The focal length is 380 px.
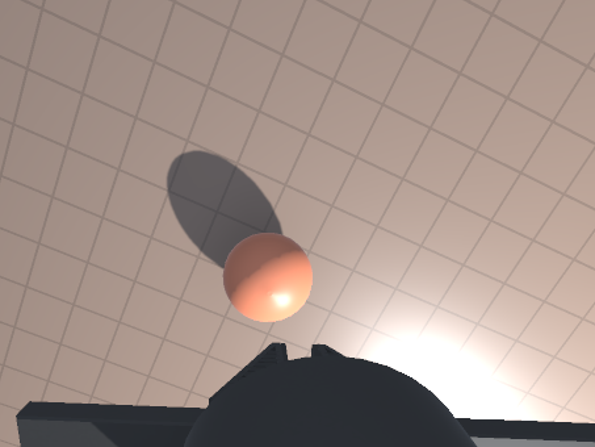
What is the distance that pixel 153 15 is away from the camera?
0.746 ft

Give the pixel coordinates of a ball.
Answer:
[267, 276]

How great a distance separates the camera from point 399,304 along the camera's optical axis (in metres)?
0.285

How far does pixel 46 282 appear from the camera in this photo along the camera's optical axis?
247 mm

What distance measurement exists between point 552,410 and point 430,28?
305 millimetres

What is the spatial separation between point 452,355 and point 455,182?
0.132 meters

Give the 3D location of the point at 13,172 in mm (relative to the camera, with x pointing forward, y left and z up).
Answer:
(231, 187, 34)

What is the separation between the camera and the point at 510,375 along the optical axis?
310mm

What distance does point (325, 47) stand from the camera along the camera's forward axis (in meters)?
0.245

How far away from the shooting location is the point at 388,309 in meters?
0.285

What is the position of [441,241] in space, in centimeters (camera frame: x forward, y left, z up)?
(28.0, -9.9, -1.4)

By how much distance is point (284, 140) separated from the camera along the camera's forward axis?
25.2 cm

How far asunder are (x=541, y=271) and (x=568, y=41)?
148mm

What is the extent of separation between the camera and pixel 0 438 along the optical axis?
0.870 feet
